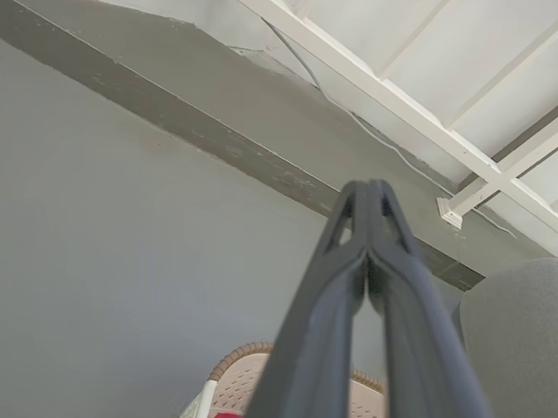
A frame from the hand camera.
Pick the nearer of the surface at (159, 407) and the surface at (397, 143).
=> the surface at (159, 407)
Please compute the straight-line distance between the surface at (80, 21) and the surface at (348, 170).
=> about 0.543 m
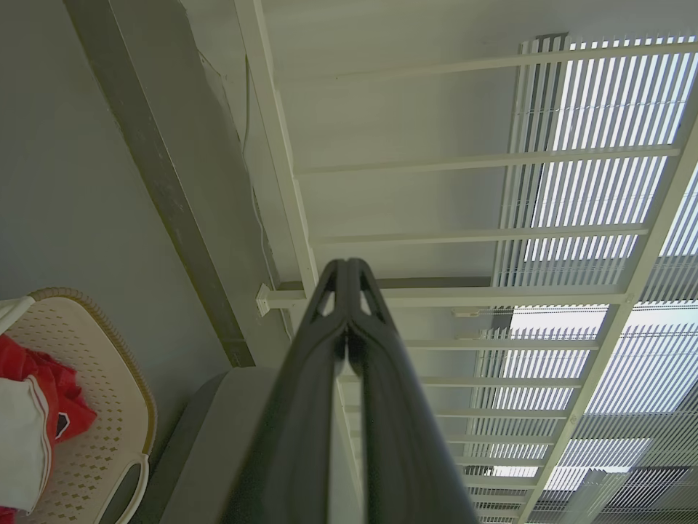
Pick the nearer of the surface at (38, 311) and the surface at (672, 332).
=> the surface at (38, 311)
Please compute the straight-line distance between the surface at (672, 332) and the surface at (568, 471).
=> about 0.908 m
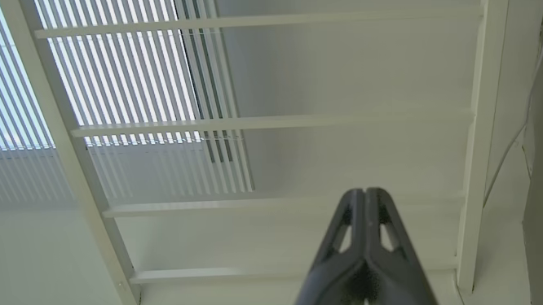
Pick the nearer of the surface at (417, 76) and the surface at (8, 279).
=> the surface at (417, 76)
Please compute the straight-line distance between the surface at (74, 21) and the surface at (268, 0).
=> about 0.389 m
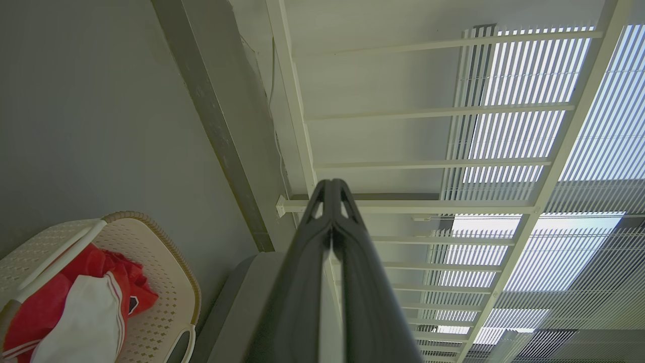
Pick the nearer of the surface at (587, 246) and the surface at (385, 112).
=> the surface at (385, 112)
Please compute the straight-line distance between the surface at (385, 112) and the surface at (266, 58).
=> about 0.499 m
